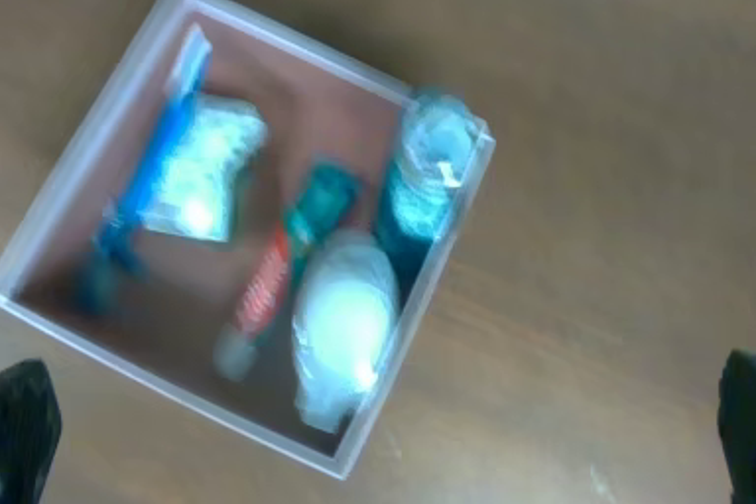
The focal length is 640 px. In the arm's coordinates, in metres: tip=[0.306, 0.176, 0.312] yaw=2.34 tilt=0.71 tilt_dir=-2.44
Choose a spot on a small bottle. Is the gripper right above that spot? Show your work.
Small bottle: pixel (430, 164)
Where the gripper would land: (339, 364)
Gap right in the image ≈ 0.034 m
Gap up in the image ≈ 0.077 m
Image right, in the arm's axes = (cos(yaw), sin(yaw)) = (cos(2.34), sin(2.34)) = (-0.696, 0.718)
Image up, in the arm's axes = (-sin(yaw), cos(yaw)) = (-0.718, -0.696)
Move = gap right × image right + gap up × image up = 0.034 × (-0.696, 0.718) + 0.077 × (-0.718, -0.696) = (-0.079, -0.029) m
Goal = tip + move = (0.306, 0.176) + (-0.079, -0.029) = (0.227, 0.147) m
Length of the move = √((-0.079)² + (-0.029)²) = 0.084 m
Lined up (within 0.02 m)? 0.084 ≥ 0.02, so no
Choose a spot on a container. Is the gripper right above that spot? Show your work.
Container: pixel (327, 103)
Where the gripper would land: (339, 364)
Gap right in the image ≈ -0.009 m
Gap up in the image ≈ 0.160 m
Image right, in the arm's axes = (cos(yaw), sin(yaw)) = (cos(2.34), sin(2.34)) = (-0.696, 0.718)
Image up, in the arm's axes = (-sin(yaw), cos(yaw)) = (-0.718, -0.696)
Move = gap right × image right + gap up × image up = -0.009 × (-0.696, 0.718) + 0.160 × (-0.718, -0.696) = (-0.109, -0.118) m
Goal = tip + move = (0.306, 0.176) + (-0.109, -0.118) = (0.197, 0.058) m
Length of the move = √((-0.109)² + (-0.118)²) = 0.161 m
Lined up (within 0.02 m)? 0.161 ≥ 0.02, so no
